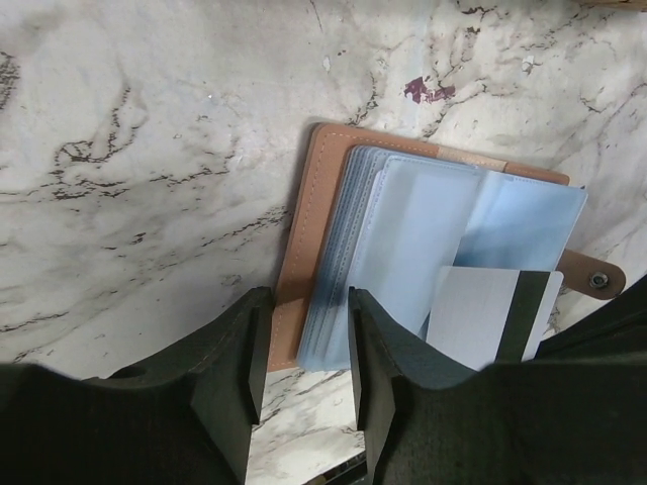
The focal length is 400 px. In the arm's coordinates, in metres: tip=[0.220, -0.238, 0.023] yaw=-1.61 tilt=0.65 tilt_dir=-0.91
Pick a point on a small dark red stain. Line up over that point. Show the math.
Small dark red stain: at (421, 93)
Going straight down, the gripper lands at: (298, 287)
Gap right in the picture ≈ 0.054 m
Gap up in the picture ≈ 0.068 m
Picture right, in the arm's axes = (cos(yaw), sin(yaw)) = (cos(-1.61), sin(-1.61)) = (-0.039, -0.999)
Picture up, in the arm's axes = (-sin(yaw), cos(yaw)) = (0.999, -0.039)
Move = gap right × picture right + gap up × picture up = 0.054 × (-0.039, -0.999) + 0.068 × (0.999, -0.039) = (0.066, -0.057) m
New position = tip + move = (0.220, -0.238) + (0.066, -0.057) = (0.286, -0.295) m
Distance to move = √(0.066² + (-0.057)²) = 0.087 m
Lined up before moving (within 0.02 m)? 0.087 ≥ 0.02, so no
